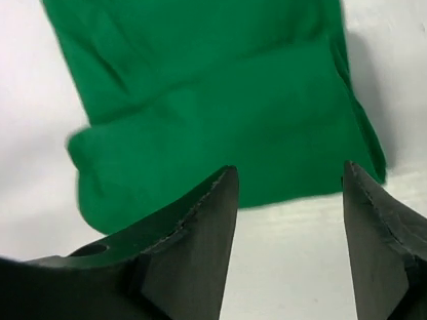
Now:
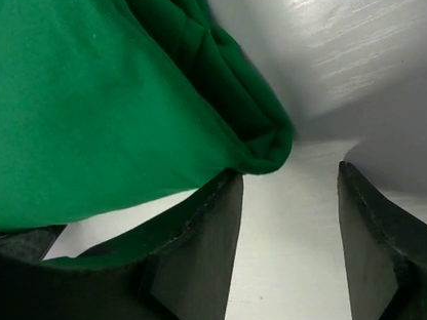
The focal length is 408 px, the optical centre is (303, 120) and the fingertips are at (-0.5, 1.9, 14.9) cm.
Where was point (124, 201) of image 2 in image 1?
[264, 202]
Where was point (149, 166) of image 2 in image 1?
[298, 179]
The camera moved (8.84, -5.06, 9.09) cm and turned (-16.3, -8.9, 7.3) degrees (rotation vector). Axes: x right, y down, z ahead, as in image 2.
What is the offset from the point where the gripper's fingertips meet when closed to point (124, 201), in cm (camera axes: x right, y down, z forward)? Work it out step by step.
In image 1: (264, 202)
Lens distortion: small
Corrected for the turn = (264, 202) rotated by (16.3, 8.9, -7.3) degrees = (331, 85)
Parallax in x = 331 - 124 = 207 px
Pixels from centre = 331 - 303 = 28 px
Depth = (focal length * move right - pixels from centre * move ahead) / parallax = (408 * 8.84 - 28 * 9.09) / 207 = (3606.72 - 254.52) / 207 = 3352.2 / 207 = 16.2 cm
Right of the camera = (x - centre x) * depth / focal length = (124 - 303) * 16.2 / 408 = -7.1 cm
Down from the camera = (y - centre y) * depth / focal length = (201 - 120) * 16.2 / 408 = 3.2 cm
Offset = (right, down, depth) - fingertips = (-7.1, 3.2, 16.2) - (-0.5, 1.9, 14.9) = (-6.6, 1.3, 1.3) cm
Between the fingers? no
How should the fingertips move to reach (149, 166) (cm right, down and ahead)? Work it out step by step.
In image 1: (298, 179)
Lens distortion: small
Corrected for the turn = (298, 179) rotated by (16.3, 8.9, -7.3) degrees = (362, 58)
Parallax in x = 362 - 149 = 213 px
Pixels from centre = 362 - 303 = 59 px
Depth = (focal length * move right - pixels from centre * move ahead) / parallax = (408 * 8.84 - 59 * 9.09) / 213 = (3606.72 - 536.31) / 213 = 3070.41 / 213 = 14.4 cm
Right of the camera = (x - centre x) * depth / focal length = (149 - 303) * 14.4 / 408 = -5.4 cm
Down from the camera = (y - centre y) * depth / focal length = (166 - 120) * 14.4 / 408 = 1.6 cm
Offset = (right, down, depth) - fingertips = (-5.4, 1.6, 14.4) - (-0.5, 1.9, 14.9) = (-4.9, -0.3, -0.5) cm
Between the fingers? maybe
